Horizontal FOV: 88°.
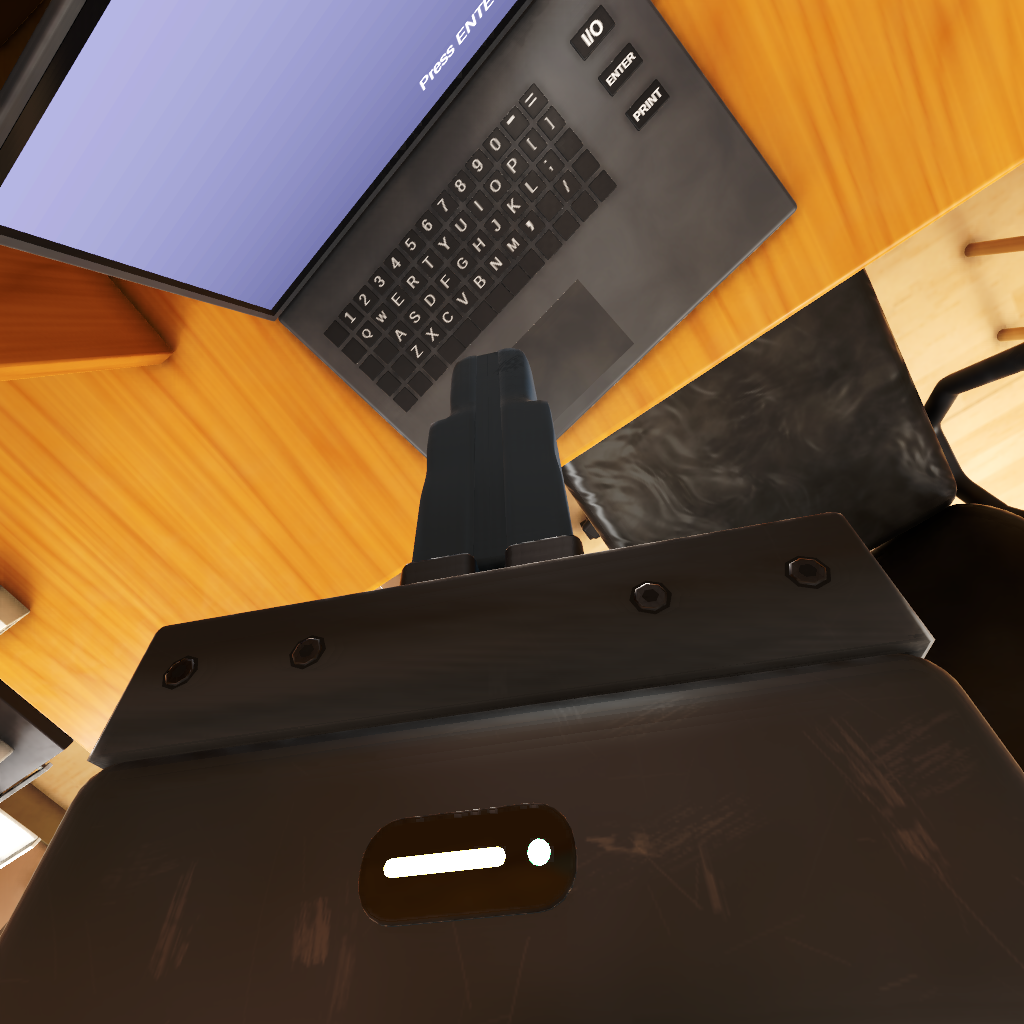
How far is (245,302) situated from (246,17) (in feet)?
0.592

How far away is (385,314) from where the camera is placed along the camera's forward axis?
0.431m

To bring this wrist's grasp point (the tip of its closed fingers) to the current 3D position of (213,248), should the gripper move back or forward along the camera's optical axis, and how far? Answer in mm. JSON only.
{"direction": "forward", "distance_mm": 169}

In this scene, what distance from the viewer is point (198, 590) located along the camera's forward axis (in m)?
0.536

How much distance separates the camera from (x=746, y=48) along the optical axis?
0.387m

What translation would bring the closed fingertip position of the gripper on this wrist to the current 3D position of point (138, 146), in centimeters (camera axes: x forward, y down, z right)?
(8.9, -13.4, -16.6)

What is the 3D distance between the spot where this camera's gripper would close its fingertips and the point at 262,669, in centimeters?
10.3

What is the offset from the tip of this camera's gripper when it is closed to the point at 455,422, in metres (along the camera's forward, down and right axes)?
(-0.033, 0.013, -0.009)

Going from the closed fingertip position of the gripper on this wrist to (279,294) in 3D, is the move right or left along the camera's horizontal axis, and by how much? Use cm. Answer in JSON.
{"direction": "left", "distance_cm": 17.4}

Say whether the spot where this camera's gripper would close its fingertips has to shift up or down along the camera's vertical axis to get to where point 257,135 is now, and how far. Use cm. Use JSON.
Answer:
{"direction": "up", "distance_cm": 16.8}

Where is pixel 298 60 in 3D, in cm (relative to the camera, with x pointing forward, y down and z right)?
(26.5, -22.7, -10.7)

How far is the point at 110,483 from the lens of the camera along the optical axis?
49.8 centimetres

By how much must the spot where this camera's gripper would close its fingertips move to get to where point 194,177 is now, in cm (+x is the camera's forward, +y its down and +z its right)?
(12.2, -14.0, -16.1)

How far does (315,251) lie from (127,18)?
19.5 centimetres

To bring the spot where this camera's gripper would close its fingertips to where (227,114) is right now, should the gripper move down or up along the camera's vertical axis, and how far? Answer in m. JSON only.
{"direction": "up", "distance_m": 0.163}

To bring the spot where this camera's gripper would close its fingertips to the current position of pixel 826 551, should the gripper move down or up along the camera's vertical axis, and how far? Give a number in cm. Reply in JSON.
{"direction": "down", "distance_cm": 3.7}

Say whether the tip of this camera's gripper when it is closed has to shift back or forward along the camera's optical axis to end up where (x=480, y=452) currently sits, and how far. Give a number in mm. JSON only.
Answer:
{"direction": "back", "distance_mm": 42}

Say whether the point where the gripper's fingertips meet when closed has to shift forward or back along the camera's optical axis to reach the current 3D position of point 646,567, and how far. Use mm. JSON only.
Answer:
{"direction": "back", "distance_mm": 85}

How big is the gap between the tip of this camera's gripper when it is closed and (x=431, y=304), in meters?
0.317

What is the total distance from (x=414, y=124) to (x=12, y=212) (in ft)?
0.815
